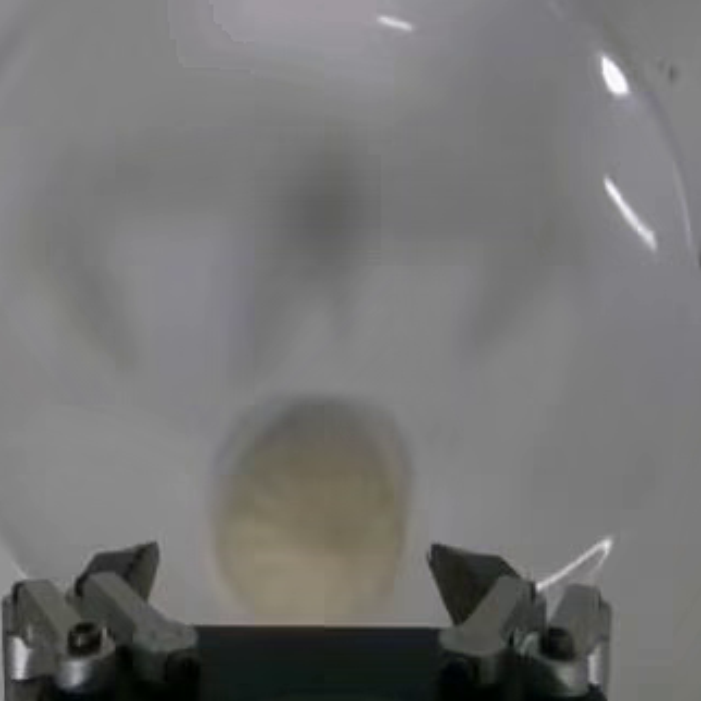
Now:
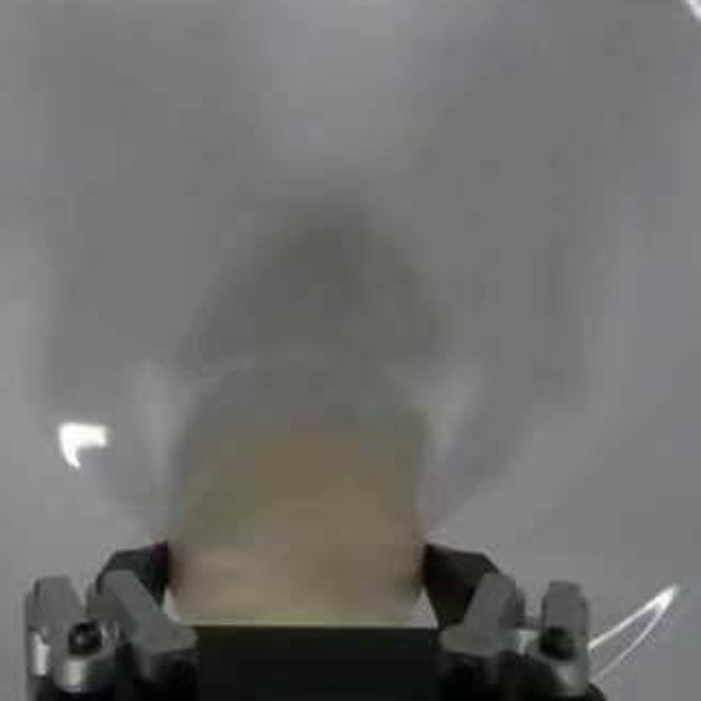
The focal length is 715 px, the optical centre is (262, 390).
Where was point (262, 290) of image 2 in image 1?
[294, 334]
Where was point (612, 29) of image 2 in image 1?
[555, 163]
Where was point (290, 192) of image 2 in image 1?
[319, 264]
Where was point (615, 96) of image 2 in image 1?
[555, 210]
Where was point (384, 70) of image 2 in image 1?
[392, 181]
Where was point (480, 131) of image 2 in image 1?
[458, 228]
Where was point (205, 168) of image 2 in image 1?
[259, 242]
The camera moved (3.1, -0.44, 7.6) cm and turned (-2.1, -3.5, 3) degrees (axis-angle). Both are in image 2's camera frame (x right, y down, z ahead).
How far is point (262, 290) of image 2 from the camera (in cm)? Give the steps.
Match in image 1: (294, 334)
Lens distortion: small
Without the rotation = (294, 334) rotated by (2.1, 3.5, -3) degrees = (334, 304)
Shift in x = 334 - 262 = 72 px
Pixels from centre = 334 - 262 = 72 px
Depth = (focal length * move right - pixels from centre * move ahead) / shift = (715 * 3.1 - 72 * 7.6) / 72 = (2216.5 - 547.2) / 72 = 1669.3 / 72 = 23.2 cm
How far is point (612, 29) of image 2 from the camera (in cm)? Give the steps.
Match in image 1: (555, 163)
Lens distortion: small
Without the rotation = (555, 163) rotated by (2.1, 3.5, -3) degrees = (598, 110)
Shift in y = 110 - 29 = 81 px
Pixels from centre = 110 - 390 = -280 px
Depth = (focal length * move down - pixels from centre * move ahead) / shift = (715 * (-0.44) - (-280) * 7.6) / 81 = (-314.6 - (-2128)) / 81 = 1813.4 / 81 = 22.4 cm
